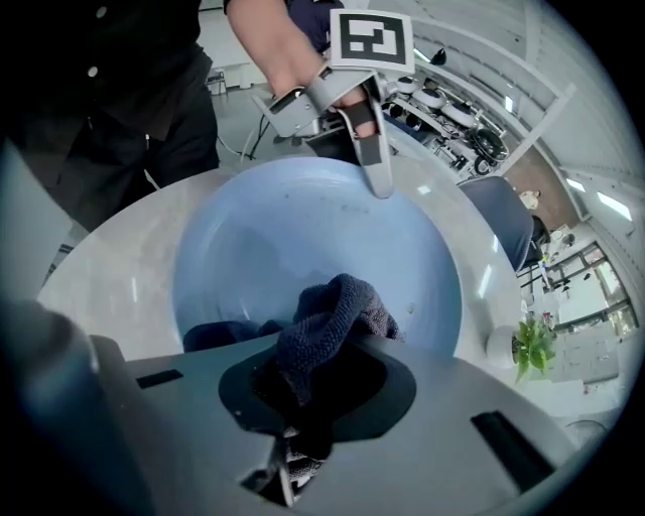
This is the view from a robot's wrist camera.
What's the front-to-back distance from the spot at pixel 347,164 to the spot at pixel 437,216, relative to the camera (inches)? 2.9
Which of these two is further from the camera: the spot at pixel 430,192, the spot at pixel 448,232? spot at pixel 430,192
What's the length of the vector from the spot at pixel 446,218 to the spot at pixel 448,232 (inches)? 1.4
camera to the spot at pixel 401,126 distance pls
Answer in inches. 60.0
Which has the lower depth value, the spot at pixel 446,218 or the spot at pixel 395,127? spot at pixel 446,218
How far does the spot at pixel 430,192 sit from the spot at pixel 437,216 (inches)? 2.5
